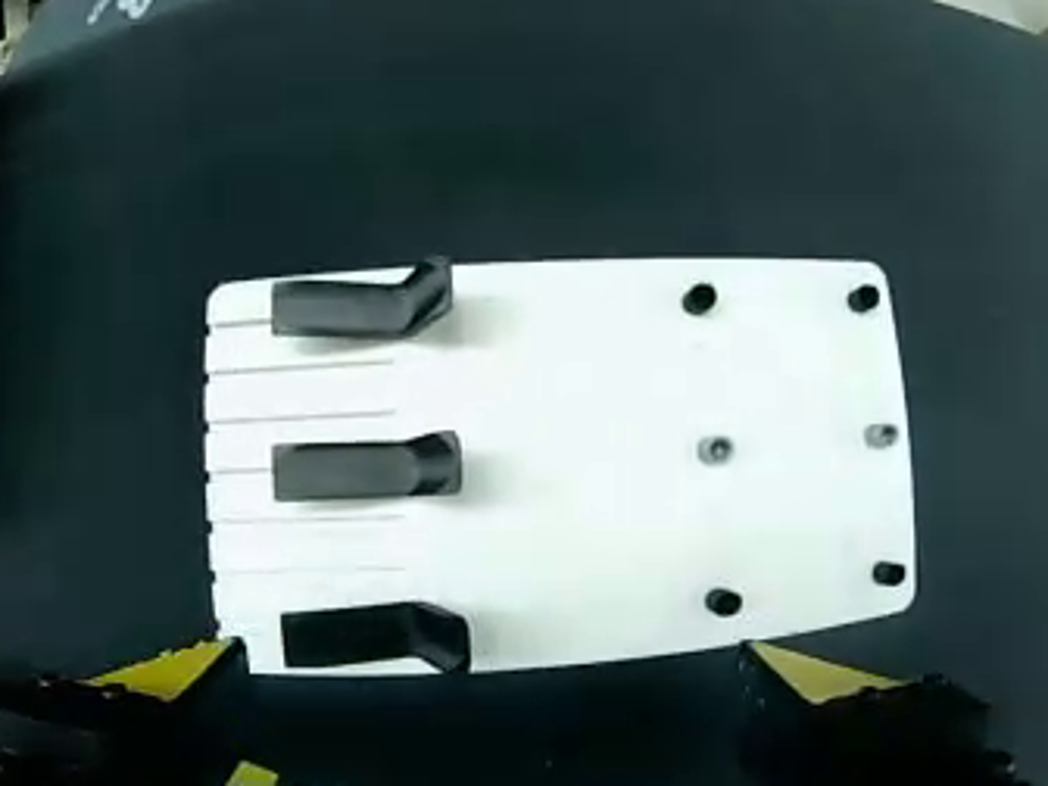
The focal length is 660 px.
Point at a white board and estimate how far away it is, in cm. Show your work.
Location: (587, 531)
Opposite edges: (548, 262), (567, 664)
Span in pixels = √((567 − 548)² + (664 − 262)²) = 402 px
Physical span ≈ 15.8 cm
Distance from the camera = focal length × physical span ÷ span in pixels = 660 × 15.8 ÷ 402 = 25.9 cm
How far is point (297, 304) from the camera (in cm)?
22.9
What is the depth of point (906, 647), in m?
0.248
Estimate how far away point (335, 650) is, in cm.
21.7
